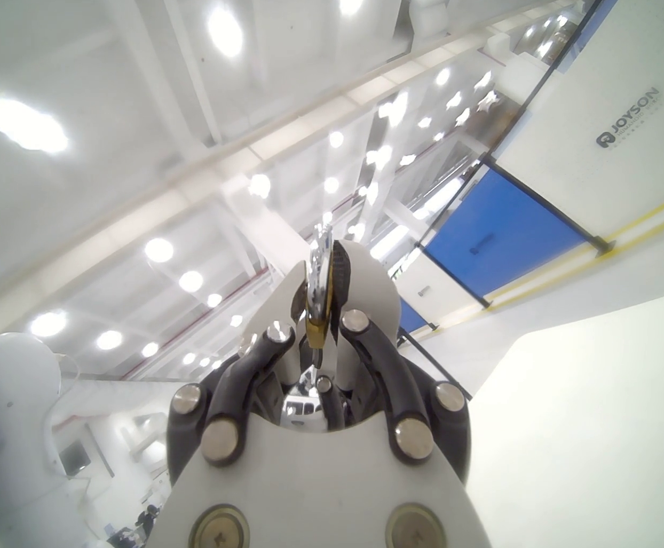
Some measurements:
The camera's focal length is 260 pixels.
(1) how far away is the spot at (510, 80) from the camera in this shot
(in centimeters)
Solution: 527.7
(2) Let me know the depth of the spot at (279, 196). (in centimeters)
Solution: 491.1
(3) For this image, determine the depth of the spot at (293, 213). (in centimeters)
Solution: 550.7
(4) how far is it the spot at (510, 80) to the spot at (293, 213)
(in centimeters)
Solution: 560.2
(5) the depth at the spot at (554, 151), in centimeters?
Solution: 172.0
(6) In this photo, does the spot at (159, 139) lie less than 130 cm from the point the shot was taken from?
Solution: No.
